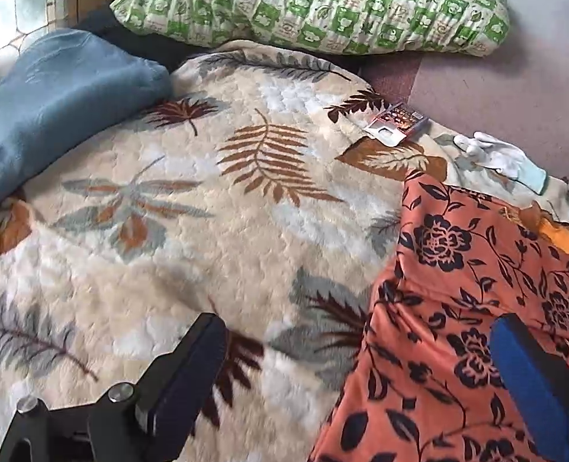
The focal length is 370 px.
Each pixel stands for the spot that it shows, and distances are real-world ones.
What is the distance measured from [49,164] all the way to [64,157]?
0.86 inches

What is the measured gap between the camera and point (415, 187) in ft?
1.345

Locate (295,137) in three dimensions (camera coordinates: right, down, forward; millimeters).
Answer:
(13, -126, 480)

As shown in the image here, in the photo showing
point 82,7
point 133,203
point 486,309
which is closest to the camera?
point 486,309

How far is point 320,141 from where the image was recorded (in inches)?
19.11

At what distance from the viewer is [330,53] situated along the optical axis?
1.816 ft

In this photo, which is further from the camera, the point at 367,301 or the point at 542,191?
the point at 542,191

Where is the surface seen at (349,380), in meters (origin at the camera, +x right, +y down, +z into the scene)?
(0.045, 0.115, 0.258)

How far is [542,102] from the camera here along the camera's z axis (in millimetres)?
507

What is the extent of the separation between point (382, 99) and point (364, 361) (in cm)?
46.3

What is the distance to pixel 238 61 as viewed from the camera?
56.9cm

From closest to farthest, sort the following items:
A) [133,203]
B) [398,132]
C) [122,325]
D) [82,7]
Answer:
[122,325] < [133,203] < [398,132] < [82,7]

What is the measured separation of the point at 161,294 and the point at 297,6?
1.518ft

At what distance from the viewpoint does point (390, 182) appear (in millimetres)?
453

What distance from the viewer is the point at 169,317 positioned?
27.0 centimetres

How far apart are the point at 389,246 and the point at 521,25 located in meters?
0.741

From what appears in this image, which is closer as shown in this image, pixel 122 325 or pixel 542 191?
pixel 122 325

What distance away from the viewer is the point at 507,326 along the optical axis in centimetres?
9.1

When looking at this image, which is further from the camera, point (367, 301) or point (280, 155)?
point (280, 155)

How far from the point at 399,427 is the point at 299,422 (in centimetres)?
7.5

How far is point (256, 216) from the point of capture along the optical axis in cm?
37.4

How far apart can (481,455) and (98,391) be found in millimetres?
295

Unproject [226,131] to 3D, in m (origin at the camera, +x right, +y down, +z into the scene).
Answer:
(-0.080, -0.130, 0.465)
